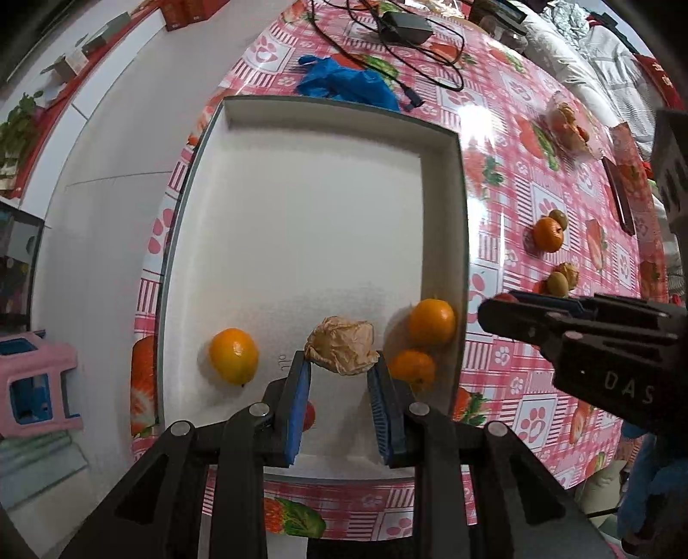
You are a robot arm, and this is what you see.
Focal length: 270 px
Q: Where along the depth axis is the white tray, counting from the camera? Roughly is fine.
A: The white tray lies at roughly 8 inches from the camera.
Q: Is the papery husked fruit small enough across to fit a 0.6 inches opening? (yes/no)
A: no
